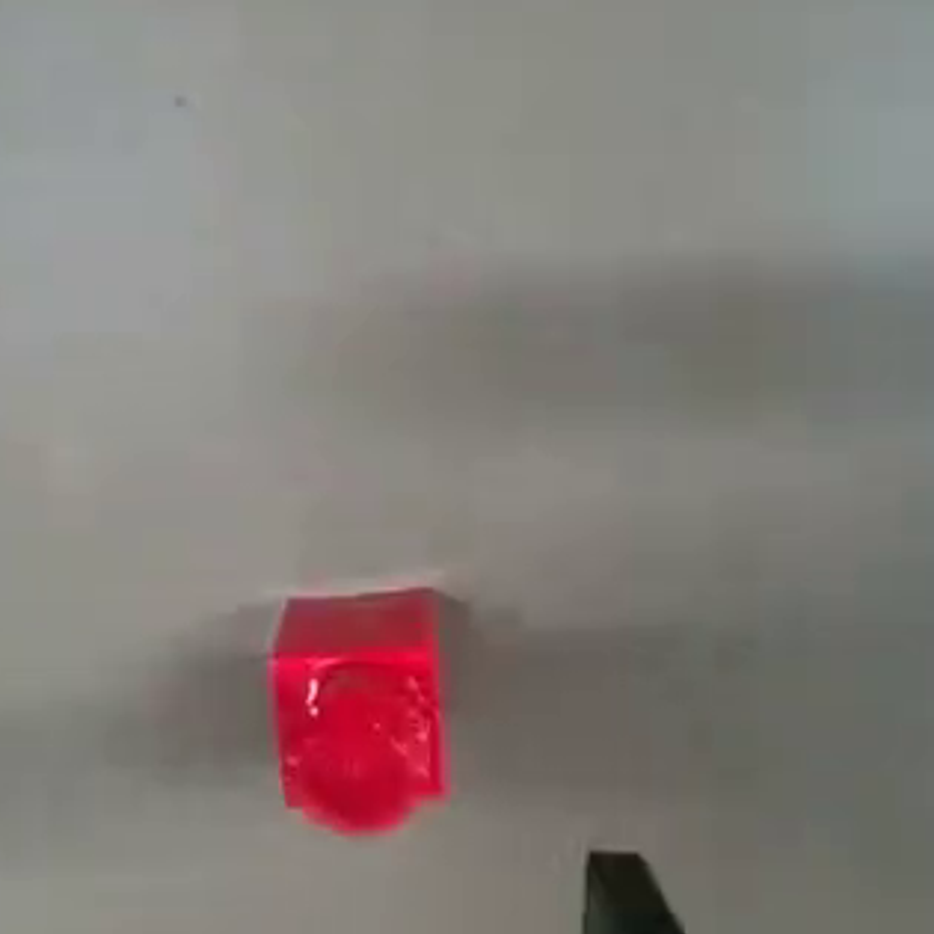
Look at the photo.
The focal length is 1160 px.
I'd like to know the width of the red block. Reply in plain English.
I'd say 3.2 cm.
